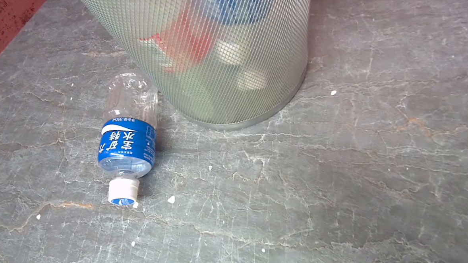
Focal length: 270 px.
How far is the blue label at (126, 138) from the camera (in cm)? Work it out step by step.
Real span ≈ 4.5 cm
Endpoints: (126, 156), (128, 117)
Span in the image = √((128 − 126)² + (156 − 117)²) = 39 px
Distance from the camera = focal length × real span ÷ span in the image = 270 × 4.5 ÷ 39 = 31.2 cm
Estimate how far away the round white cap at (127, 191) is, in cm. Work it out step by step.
Real span ≈ 3.0 cm
Endpoints: (109, 190), (137, 192)
Span in the image = √((137 − 109)² + (192 − 190)²) = 28 px
Distance from the camera = focal length × real span ÷ span in the image = 270 × 3.0 ÷ 28 = 28.9 cm
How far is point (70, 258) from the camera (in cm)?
32.5
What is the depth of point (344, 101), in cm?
33.9
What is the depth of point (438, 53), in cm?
34.0
